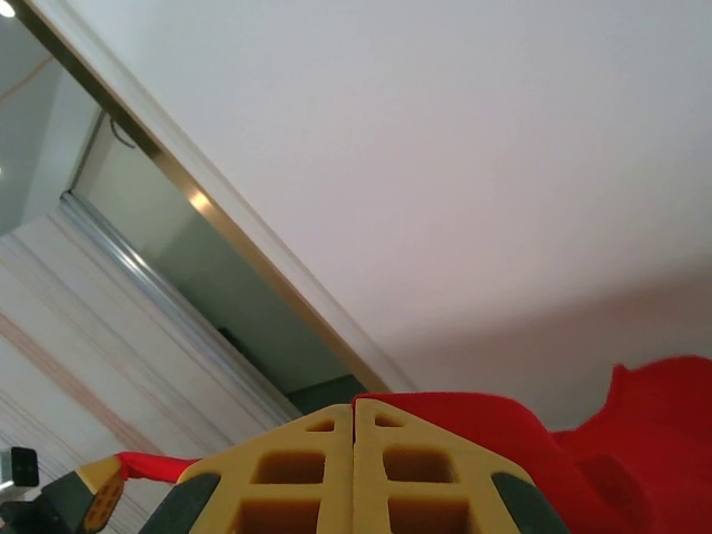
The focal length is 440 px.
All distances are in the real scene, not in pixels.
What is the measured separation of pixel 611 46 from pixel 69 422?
3.212ft

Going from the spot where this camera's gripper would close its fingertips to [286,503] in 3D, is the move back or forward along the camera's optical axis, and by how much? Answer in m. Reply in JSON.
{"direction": "back", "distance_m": 0.034}

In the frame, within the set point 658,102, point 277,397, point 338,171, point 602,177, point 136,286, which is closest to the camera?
point 658,102

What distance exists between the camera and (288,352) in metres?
3.698

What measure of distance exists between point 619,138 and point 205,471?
563 mm

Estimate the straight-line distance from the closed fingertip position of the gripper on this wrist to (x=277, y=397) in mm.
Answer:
993

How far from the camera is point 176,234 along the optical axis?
3445 mm

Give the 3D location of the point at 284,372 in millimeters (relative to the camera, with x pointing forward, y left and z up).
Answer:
(3903, 616, -960)

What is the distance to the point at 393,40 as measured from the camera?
53.8cm

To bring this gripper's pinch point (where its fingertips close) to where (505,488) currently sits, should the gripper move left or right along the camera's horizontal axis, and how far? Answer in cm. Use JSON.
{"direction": "right", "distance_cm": 2.0}

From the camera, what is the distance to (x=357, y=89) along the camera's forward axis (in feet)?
1.951

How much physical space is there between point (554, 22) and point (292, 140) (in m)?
0.391

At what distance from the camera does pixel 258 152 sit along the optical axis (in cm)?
73.3

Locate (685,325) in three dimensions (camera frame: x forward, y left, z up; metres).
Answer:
(0.578, -0.443, -0.081)

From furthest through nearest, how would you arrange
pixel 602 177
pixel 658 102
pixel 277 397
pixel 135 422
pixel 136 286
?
pixel 277 397 > pixel 136 286 > pixel 135 422 > pixel 602 177 > pixel 658 102

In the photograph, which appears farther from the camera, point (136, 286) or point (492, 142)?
point (136, 286)

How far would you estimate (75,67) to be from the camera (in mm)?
770

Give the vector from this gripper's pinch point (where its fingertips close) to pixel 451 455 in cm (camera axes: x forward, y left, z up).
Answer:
(-2.4, -1.5, 0.3)

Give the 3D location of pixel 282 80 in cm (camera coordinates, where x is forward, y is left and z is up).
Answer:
(63.6, 10.4, 26.8)

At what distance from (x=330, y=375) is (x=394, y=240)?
10.188ft

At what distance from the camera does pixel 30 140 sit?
276.1cm

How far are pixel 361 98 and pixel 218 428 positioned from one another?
73.4cm

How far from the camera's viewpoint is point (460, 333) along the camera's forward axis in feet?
2.521

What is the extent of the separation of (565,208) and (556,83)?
0.156m

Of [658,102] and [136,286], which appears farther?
[136,286]

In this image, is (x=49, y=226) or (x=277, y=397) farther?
(x=277, y=397)

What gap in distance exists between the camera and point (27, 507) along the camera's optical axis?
423 mm
